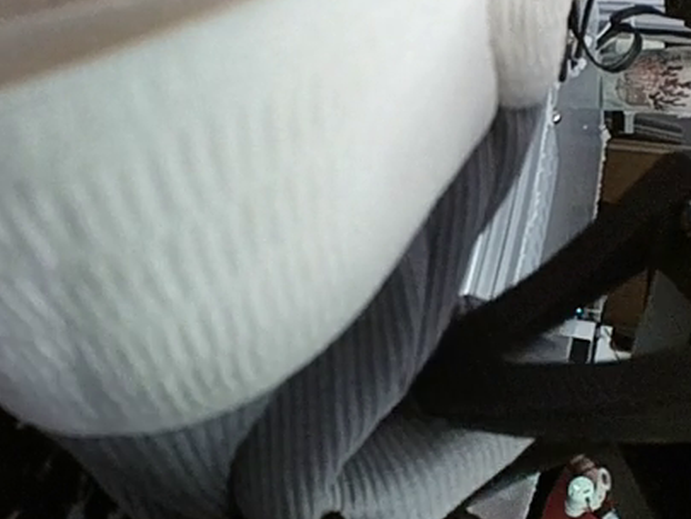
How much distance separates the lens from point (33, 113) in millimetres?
34

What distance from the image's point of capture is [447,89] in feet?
0.208

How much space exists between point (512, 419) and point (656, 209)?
5.1cm

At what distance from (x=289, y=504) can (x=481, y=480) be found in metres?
0.049

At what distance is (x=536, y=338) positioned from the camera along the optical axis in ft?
0.312

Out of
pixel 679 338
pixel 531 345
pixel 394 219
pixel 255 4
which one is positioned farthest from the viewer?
pixel 679 338

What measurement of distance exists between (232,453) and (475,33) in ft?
0.203

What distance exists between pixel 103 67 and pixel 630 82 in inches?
29.70

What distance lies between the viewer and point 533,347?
0.095m

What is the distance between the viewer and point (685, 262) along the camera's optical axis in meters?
0.102

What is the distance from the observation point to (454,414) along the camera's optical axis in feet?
0.282

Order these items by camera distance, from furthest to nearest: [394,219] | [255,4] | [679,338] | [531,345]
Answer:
1. [679,338]
2. [531,345]
3. [394,219]
4. [255,4]

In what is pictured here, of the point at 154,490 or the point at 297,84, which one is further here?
the point at 154,490

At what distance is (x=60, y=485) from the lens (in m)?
0.064

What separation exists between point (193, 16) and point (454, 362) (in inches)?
2.75

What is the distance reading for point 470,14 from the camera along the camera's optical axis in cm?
6.2

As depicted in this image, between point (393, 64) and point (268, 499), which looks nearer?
point (393, 64)

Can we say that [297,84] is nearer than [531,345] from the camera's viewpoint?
Yes

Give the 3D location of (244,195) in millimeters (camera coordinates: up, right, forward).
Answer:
(5, -8, 46)

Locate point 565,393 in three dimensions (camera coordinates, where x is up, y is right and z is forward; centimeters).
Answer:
(-2.0, 3.4, 8.2)

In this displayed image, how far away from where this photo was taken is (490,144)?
8.2 centimetres

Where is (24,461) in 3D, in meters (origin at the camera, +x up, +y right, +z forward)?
(-0.025, -0.038, 0.059)
